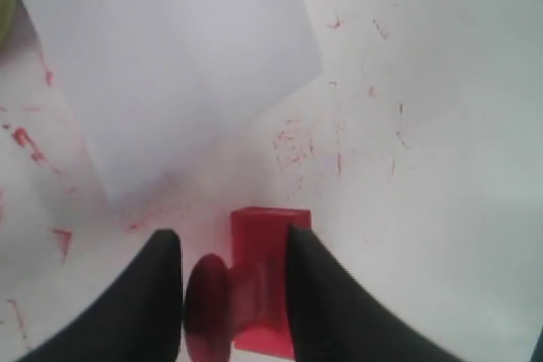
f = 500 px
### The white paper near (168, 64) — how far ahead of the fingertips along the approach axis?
approximately 4 centimetres

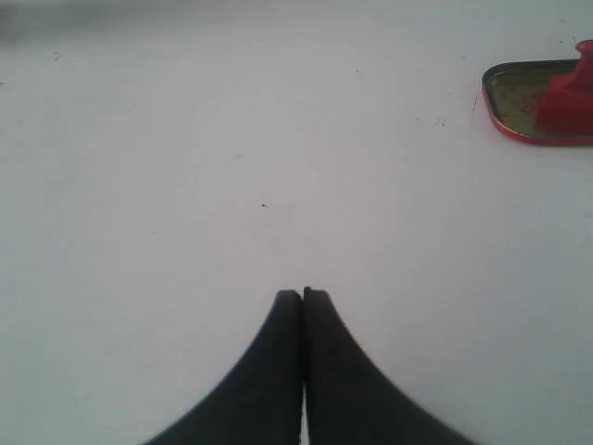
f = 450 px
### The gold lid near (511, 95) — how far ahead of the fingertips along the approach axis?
approximately 24 centimetres

